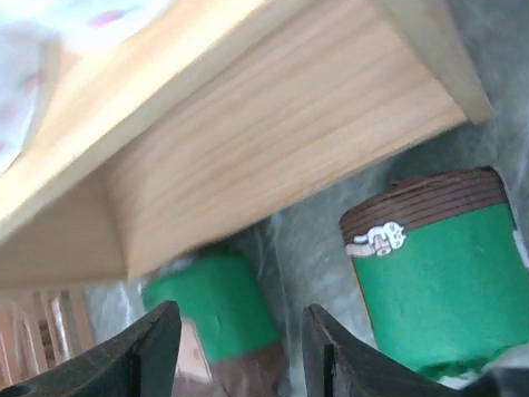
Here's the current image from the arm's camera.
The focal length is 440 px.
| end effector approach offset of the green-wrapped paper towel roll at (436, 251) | 94 mm. |
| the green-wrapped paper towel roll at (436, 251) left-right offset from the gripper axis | 114 mm to the right. |
